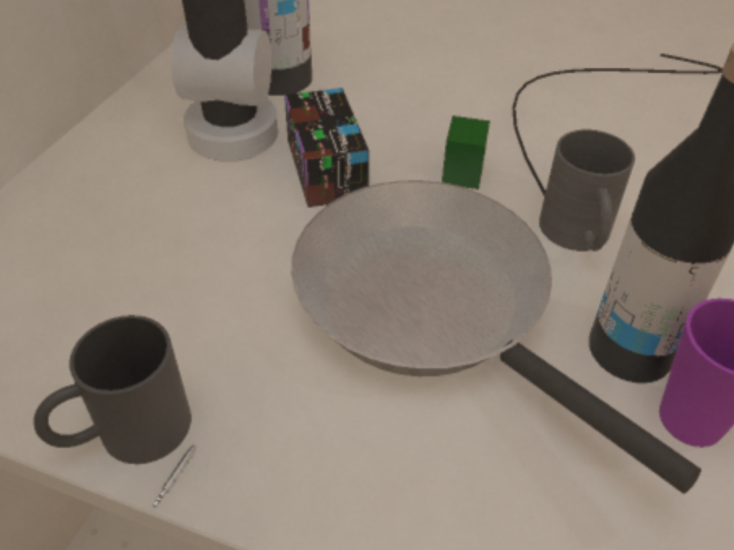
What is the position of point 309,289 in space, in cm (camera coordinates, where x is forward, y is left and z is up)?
(67.1, 5.3, -1.3)

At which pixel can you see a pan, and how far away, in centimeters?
[447,296], 69.4 centimeters

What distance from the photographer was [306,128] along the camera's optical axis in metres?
0.772

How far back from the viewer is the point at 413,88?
0.954 meters

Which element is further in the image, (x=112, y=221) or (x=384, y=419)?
(x=112, y=221)

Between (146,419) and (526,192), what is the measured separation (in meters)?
0.479

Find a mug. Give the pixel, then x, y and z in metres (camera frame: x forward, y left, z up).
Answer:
(583,190), at (0.688, -0.209, 0.082)

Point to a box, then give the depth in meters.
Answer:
(325, 145), 0.753 meters

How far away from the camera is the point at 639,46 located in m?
1.043

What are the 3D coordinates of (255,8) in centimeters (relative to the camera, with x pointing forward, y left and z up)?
(85.2, 13.4, 31.9)

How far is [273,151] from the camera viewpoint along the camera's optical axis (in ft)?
2.803

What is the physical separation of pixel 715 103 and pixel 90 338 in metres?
0.470

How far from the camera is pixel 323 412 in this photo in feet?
1.998

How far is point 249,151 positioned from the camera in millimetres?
833

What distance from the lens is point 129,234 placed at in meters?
0.754

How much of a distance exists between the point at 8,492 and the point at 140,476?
517 millimetres

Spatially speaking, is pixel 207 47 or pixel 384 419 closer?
pixel 384 419

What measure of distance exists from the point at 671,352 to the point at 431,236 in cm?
26.1

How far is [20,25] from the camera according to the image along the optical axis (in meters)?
0.758
